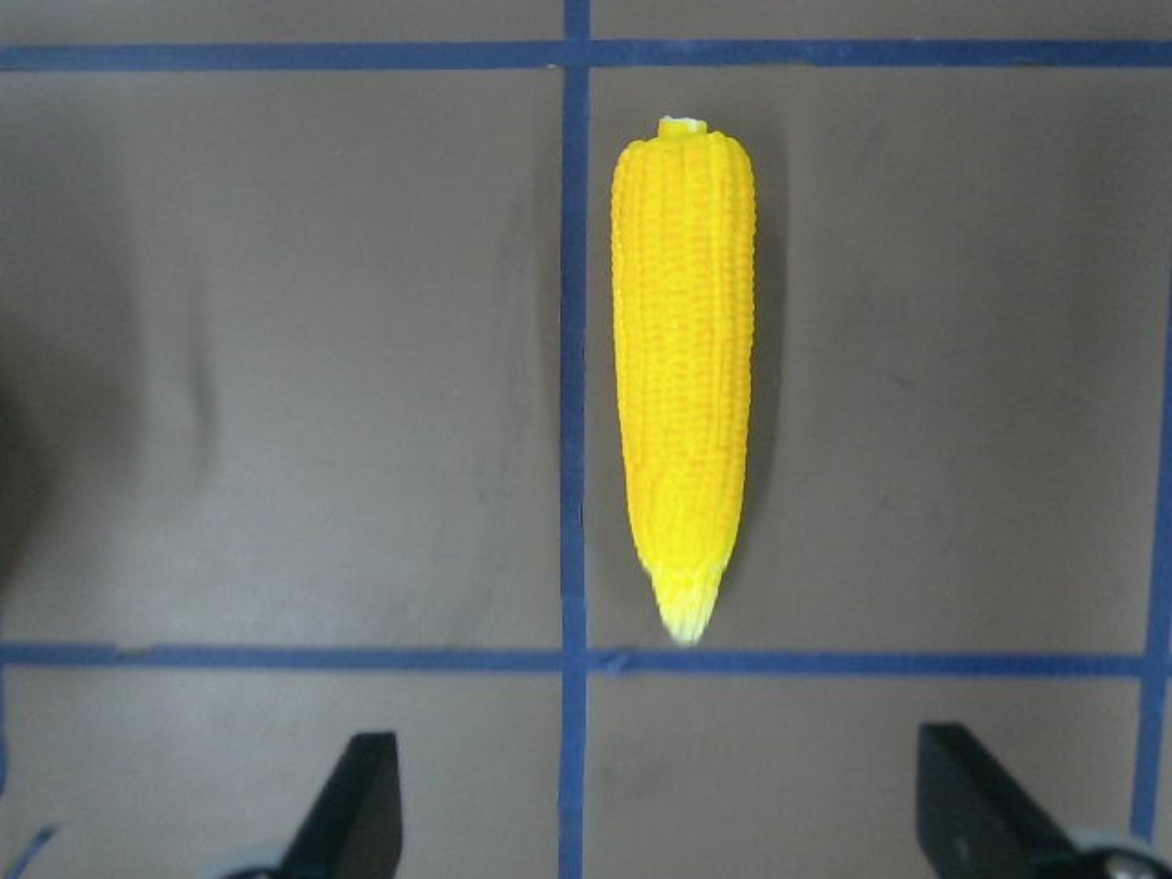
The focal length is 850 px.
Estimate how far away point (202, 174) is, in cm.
32.6
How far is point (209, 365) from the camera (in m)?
0.34
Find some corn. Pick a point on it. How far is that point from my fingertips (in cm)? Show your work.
Where the fingertips would meet: at (653, 748), depth ≈ 16.0 cm
Corn: at (683, 368), depth ≈ 28.7 cm
Forward = object depth - fingertip depth = 28.7 - 16.0 = 12.7 cm
Right of the fingertips ≈ 2.0 cm
Down from the fingertips ≈ -8.3 cm
Total distance = √(forward² + right² + down²) = √(12.7² + 2.0² + (-8.3)²) = 15.3 cm
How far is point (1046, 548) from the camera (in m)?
0.34
